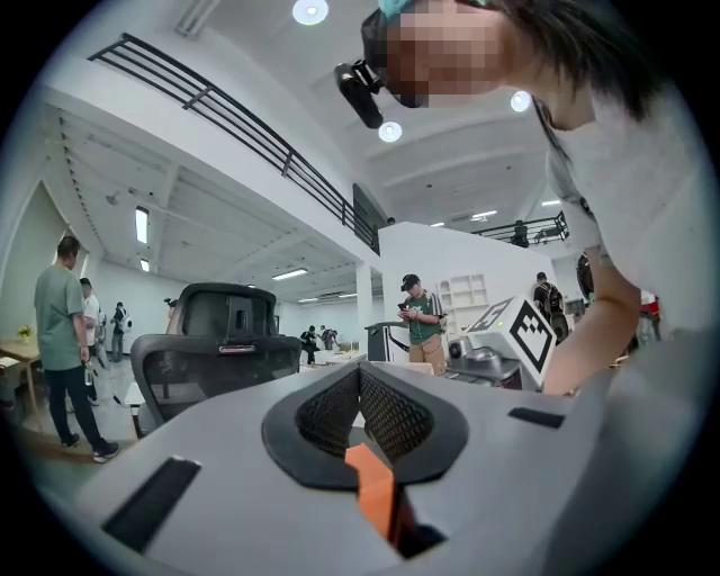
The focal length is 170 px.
From the camera's point of view, which is nearer: pixel (331, 142) or pixel (325, 278)?

pixel (331, 142)

distance camera pixel (349, 299)
(in m) A rough figure will do. Digits only.

5.4

depth of pixel (290, 174)
(in m) A rough figure will do. Digits only.

2.1

Can you tell how far pixel (228, 201) is from the camera? (in m) A rough figure will do. Digits only.

1.7

Camera-wise, pixel (485, 216) or pixel (341, 386), which is closer?

pixel (341, 386)

Straight-line distance, pixel (325, 278) to pixel (228, 201)? (in m) A rough figure will do. Digits only.

3.3

